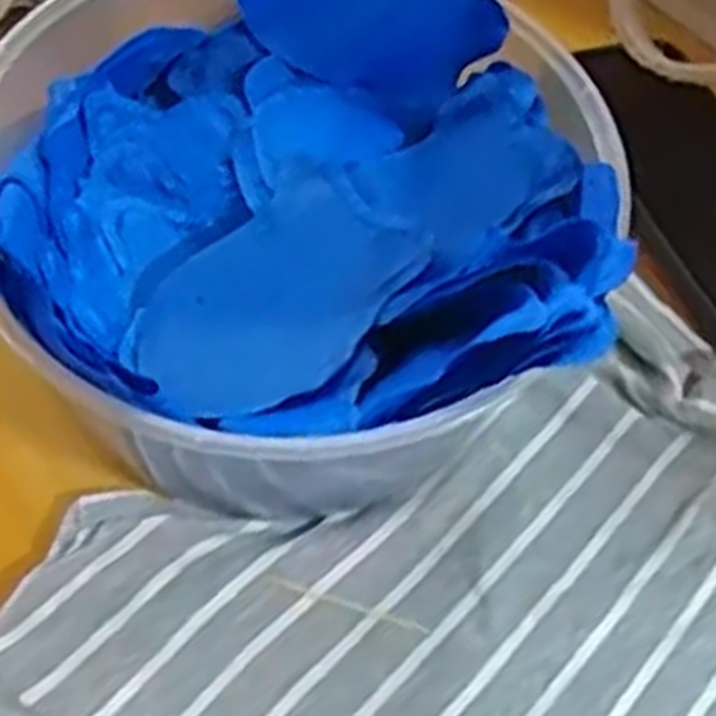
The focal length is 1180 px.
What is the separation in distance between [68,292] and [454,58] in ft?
0.584

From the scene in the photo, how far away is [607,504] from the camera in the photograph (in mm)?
454

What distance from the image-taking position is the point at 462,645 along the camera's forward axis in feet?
1.380

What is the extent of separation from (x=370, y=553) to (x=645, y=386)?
0.130 meters

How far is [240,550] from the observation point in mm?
424

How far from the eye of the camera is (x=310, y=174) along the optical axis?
43.6 cm

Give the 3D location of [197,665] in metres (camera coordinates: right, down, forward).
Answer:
(-0.054, 0.100, 0.405)

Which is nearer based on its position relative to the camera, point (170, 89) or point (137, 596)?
point (137, 596)

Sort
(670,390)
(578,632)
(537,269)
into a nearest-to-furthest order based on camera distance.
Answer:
1. (537,269)
2. (578,632)
3. (670,390)

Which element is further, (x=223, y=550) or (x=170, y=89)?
(x=170, y=89)

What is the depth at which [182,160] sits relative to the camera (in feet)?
1.494

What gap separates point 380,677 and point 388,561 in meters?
0.039

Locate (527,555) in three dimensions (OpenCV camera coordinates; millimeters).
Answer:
(60, 69, 440)

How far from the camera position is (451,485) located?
1.464 feet

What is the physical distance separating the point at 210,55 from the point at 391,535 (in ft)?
0.674

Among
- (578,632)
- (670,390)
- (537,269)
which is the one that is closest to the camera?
(537,269)

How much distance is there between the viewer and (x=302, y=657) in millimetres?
413

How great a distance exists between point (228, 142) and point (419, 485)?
0.149 m

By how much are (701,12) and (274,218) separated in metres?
0.242

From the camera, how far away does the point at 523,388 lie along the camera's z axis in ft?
1.548

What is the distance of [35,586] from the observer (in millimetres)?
403

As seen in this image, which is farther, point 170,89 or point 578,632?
point 170,89

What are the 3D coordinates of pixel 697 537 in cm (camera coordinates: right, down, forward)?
(12.3, 6.3, 45.1)
